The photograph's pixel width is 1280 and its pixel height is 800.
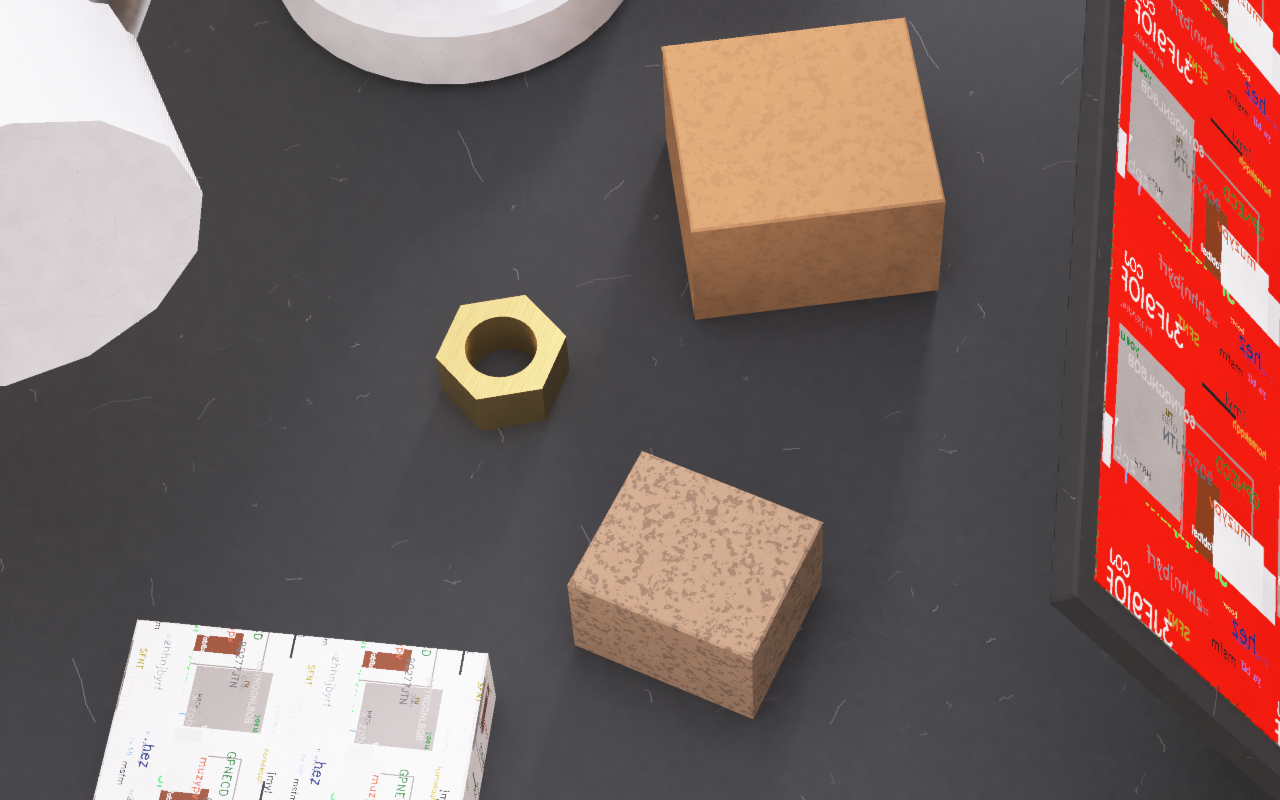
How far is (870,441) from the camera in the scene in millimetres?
992

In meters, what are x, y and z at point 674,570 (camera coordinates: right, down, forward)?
(0.011, 0.053, 0.921)

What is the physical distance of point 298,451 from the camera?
999 millimetres

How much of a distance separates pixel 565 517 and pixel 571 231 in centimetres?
11.6

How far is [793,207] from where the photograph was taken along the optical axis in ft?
3.212

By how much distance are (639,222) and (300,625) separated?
19.3 cm

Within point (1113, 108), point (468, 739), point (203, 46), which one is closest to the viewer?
point (1113, 108)

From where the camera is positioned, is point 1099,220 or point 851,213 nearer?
point 1099,220

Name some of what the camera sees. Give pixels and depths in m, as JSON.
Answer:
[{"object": "nut", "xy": [496, 334], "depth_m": 1.009}]

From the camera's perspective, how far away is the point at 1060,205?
104.1cm

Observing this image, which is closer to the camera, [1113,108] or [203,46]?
[1113,108]

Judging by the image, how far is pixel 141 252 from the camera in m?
0.799

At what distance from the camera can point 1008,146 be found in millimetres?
1055

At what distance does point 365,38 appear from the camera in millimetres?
1063

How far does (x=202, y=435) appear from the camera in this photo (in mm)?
1004

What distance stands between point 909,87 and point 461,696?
263 millimetres

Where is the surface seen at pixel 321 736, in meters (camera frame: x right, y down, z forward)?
(-0.098, 0.103, 0.907)

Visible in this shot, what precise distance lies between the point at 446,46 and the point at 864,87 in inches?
6.14
